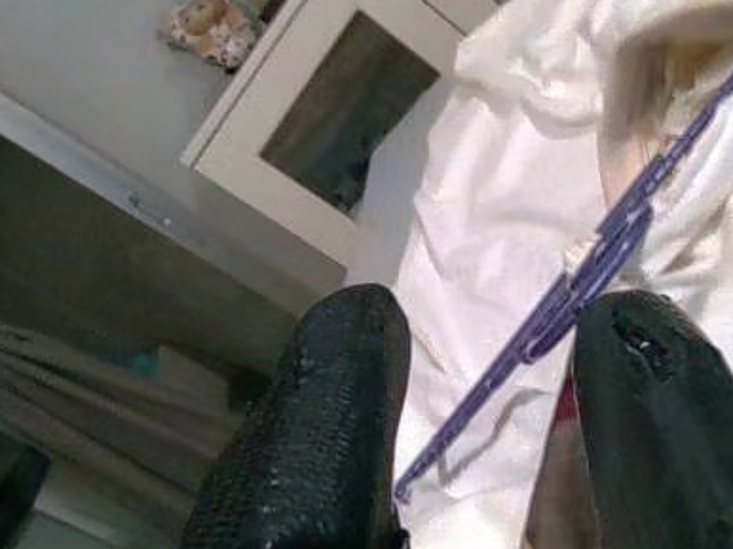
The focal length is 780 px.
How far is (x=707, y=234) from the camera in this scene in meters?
0.257

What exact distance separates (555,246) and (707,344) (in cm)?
34.6

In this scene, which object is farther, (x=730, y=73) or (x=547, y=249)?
(x=547, y=249)

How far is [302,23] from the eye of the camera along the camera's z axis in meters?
1.021

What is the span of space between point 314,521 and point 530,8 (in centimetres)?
70.5

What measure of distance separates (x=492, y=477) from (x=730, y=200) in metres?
0.158

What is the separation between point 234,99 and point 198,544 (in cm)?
100.6

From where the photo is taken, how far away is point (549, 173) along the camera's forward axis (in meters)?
0.478

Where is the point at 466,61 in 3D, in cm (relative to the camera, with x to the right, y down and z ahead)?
(9.7, -20.3, 73.5)

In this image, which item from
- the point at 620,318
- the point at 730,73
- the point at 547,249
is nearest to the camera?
the point at 620,318

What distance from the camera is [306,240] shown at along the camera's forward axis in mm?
1081

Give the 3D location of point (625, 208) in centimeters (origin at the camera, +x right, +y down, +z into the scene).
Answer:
(9.3, -2.3, 27.0)

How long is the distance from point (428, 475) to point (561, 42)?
1.190ft

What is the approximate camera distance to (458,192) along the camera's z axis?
593 mm

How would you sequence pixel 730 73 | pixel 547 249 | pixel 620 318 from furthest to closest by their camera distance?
pixel 547 249, pixel 730 73, pixel 620 318

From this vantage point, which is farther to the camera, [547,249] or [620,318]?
[547,249]

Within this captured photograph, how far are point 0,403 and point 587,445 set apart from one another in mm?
1359

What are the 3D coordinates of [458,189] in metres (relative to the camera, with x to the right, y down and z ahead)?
(0.073, -0.066, 0.599)

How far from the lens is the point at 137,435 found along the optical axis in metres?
1.329

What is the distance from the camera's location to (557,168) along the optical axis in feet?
1.545

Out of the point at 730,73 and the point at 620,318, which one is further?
the point at 730,73

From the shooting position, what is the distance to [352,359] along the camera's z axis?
0.077 m

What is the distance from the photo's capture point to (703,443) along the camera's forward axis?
0.065 meters
